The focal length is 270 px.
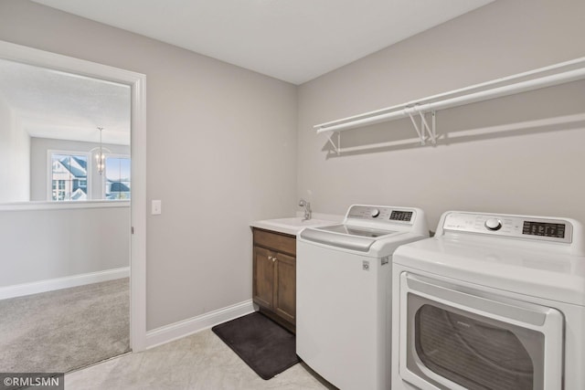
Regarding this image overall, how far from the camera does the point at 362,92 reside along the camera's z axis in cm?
242

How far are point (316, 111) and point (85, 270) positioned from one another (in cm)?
353

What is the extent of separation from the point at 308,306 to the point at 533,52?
204 cm

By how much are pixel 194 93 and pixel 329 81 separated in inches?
51.8

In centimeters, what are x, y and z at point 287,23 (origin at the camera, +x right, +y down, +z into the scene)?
(-4, -123, 192)

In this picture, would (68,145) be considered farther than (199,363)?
Yes

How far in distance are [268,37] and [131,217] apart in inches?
69.2

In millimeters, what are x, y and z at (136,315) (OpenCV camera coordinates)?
(-1188, 920, 2045)

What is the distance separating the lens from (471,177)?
69.9 inches

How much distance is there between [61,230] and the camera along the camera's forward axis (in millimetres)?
3342

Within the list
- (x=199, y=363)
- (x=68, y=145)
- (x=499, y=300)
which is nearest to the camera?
(x=499, y=300)

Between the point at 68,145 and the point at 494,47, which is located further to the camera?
the point at 68,145

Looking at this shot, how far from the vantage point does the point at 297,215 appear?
311cm

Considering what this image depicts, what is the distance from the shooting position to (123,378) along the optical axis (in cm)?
176

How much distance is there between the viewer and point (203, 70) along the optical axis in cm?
238

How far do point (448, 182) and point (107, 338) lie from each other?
2.95 meters

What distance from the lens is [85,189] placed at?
659 centimetres

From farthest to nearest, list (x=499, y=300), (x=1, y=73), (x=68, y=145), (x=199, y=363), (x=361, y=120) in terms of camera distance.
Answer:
(x=68, y=145), (x=1, y=73), (x=361, y=120), (x=199, y=363), (x=499, y=300)

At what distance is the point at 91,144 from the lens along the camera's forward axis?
21.6 ft

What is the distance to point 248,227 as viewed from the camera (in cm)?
272

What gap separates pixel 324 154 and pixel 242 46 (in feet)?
4.07

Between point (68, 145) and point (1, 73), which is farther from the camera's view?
point (68, 145)

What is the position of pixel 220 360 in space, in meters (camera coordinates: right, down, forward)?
(-0.53, 1.21, 1.96)
